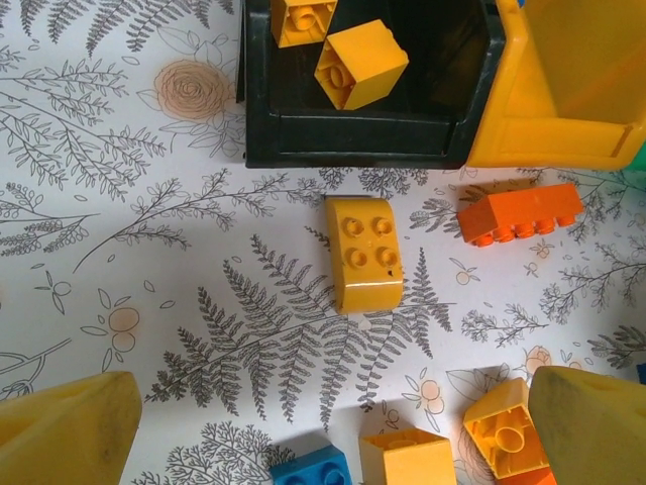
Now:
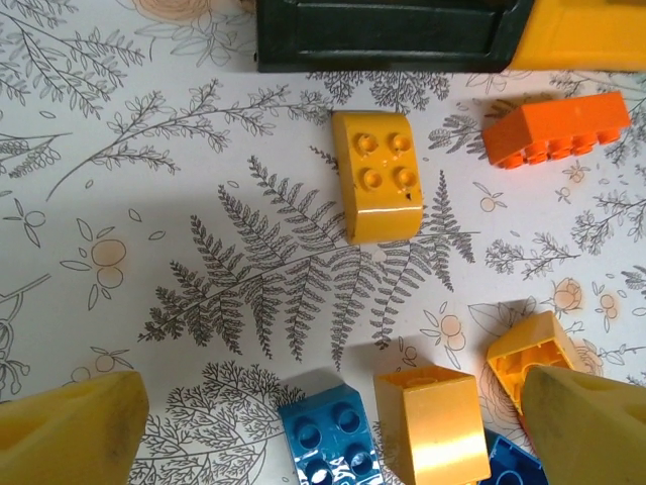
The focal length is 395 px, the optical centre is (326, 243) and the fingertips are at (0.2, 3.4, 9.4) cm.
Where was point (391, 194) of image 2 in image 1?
[375, 271]
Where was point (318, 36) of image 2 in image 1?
[298, 141]
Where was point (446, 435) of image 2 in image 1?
out of view
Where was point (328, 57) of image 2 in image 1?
[307, 157]
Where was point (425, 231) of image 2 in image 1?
[406, 302]
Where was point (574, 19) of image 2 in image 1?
[517, 129]
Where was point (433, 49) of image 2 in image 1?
[398, 151]
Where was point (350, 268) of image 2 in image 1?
[339, 335]
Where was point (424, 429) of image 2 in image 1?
out of view
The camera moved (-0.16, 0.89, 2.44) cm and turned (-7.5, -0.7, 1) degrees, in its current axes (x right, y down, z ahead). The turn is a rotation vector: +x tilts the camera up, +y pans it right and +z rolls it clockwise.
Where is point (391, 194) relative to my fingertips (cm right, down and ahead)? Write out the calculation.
In image 1: (375, 271)
Lens distortion: small
Corrected for the turn = (375, 271) rotated by (7.5, 0.7, -1) degrees = (380, 218)
Parallax in y = 218 - 194 = 24 px
Pixels from centre = 218 - 243 = -25 px
Depth = (focal length * move down - pixels from centre * move ahead) / parallax = (395 * 0.89 - (-25) * 2.44) / 24 = (351.55 - (-61)) / 24 = 412.55 / 24 = 17.2 cm
Right of the camera = (x - centre x) * depth / focal length = (391 - 326) * 17.2 / 395 = 2.8 cm
Down from the camera = (y - centre y) * depth / focal length = (194 - 243) * 17.2 / 395 = -2.1 cm
From the fingertips = (right, down, depth) - fingertips = (2.8, -2.1, 17.2) - (0.2, 3.4, 9.4) = (2.6, -5.5, 7.8) cm
If I closed now, would that point be between the fingertips? no
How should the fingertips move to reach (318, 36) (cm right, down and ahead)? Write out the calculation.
In image 1: (298, 141)
Lens distortion: small
Corrected for the turn = (298, 141) rotated by (7.5, 0.7, -1) degrees = (299, 84)
Parallax in y = 84 - 36 = 48 px
Pixels from centre = 84 - 243 = -159 px
Depth = (focal length * move down - pixels from centre * move ahead) / parallax = (395 * 0.89 - (-159) * 2.44) / 48 = (351.55 - (-387.96)) / 48 = 739.51 / 48 = 15.4 cm
Right of the camera = (x - centre x) * depth / focal length = (318 - 326) * 15.4 / 395 = -0.3 cm
Down from the camera = (y - centre y) * depth / focal length = (36 - 243) * 15.4 / 395 = -8.1 cm
From the fingertips = (right, down, depth) - fingertips = (-0.3, -8.1, 15.4) - (0.2, 3.4, 9.4) = (-0.5, -11.5, 6.0) cm
If I closed now, would that point be between the fingertips? no
